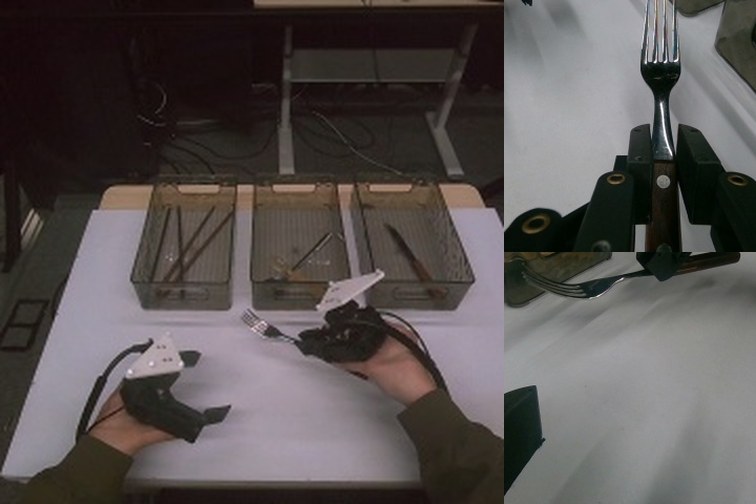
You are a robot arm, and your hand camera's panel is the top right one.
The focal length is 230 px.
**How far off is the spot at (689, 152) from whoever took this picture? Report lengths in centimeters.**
roughly 7.7 centimeters

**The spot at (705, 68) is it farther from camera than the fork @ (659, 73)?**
yes

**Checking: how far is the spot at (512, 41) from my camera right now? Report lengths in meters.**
roughly 0.214 meters

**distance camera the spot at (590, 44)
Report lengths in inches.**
roughly 7.8 inches

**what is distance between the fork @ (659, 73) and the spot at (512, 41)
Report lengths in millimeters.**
roughly 167 millimeters

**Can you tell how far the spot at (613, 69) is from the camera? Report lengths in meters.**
roughly 0.183 meters

